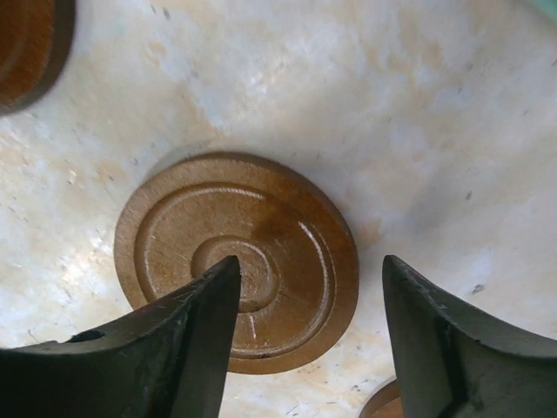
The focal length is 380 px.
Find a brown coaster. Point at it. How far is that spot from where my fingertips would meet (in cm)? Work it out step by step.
Where the fingertips would meet: pixel (311, 263), depth ≈ 14.9 cm
Brown coaster: pixel (227, 205), depth ≈ 15.3 cm
Ahead = object depth - fingertip depth = 15.3 - 14.9 = 0.4 cm
Right of the fingertips ≈ -3.4 cm
Down from the fingertips ≈ -2.3 cm
Total distance = √(ahead² + right² + down²) = √(0.4² + (-3.4)² + (-2.3)²) = 4.1 cm
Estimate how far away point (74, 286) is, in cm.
19.2
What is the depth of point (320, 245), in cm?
15.5
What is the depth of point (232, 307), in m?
0.135
